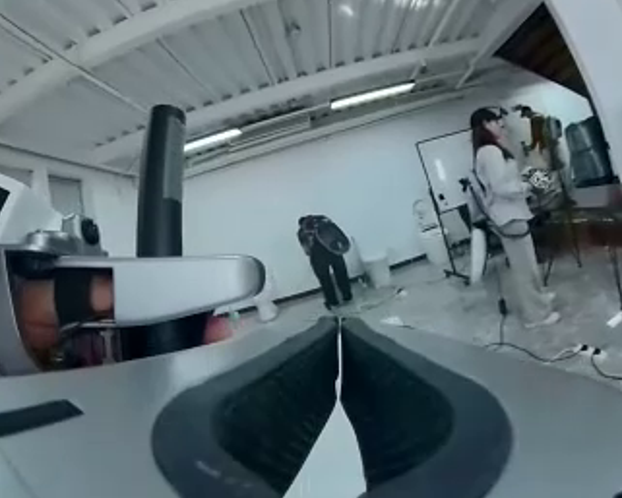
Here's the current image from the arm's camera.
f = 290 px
Give me the range from the camera to the spot at pixel column 293, row 264.
a: 489 cm
b: 241 cm
c: 119 cm
d: 992 cm
a
Can you tell how far the spot at pixel column 539, row 93 is from the camera?
a: 407 cm
b: 633 cm
a
Looking at this photo, what's the depth of the spot at pixel column 177, row 177?
a: 38 cm
b: 9 cm
c: 18 cm
c
Tell me how far into the scene the spot at pixel column 555, row 322 sits, measured from the camera.
a: 169 cm
b: 82 cm
a
Distance from the spot at pixel column 74, row 146 to the spot at pixel column 365, row 33?
a: 382 cm
b: 182 cm
a
